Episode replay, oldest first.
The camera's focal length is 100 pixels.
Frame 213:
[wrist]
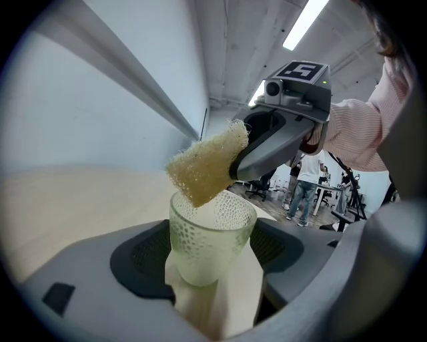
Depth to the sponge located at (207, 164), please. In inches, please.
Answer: 2.9
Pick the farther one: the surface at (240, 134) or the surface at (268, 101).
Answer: surface at (268, 101)
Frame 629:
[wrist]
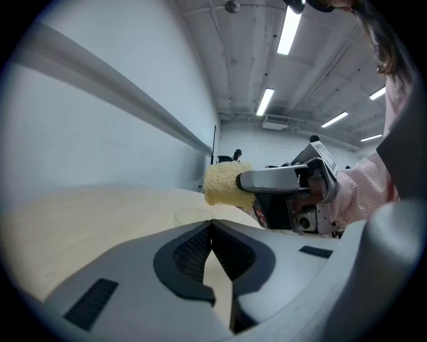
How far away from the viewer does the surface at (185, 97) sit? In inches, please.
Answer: 47.0
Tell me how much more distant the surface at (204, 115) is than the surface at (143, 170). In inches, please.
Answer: 44.4
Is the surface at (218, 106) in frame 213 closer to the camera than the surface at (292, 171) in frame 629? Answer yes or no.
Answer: no
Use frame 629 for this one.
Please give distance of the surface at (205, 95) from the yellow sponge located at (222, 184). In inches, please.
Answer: 98.5
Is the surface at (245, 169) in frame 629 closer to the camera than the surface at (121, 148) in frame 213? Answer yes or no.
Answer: yes
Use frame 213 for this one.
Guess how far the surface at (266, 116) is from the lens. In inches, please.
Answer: 4.4
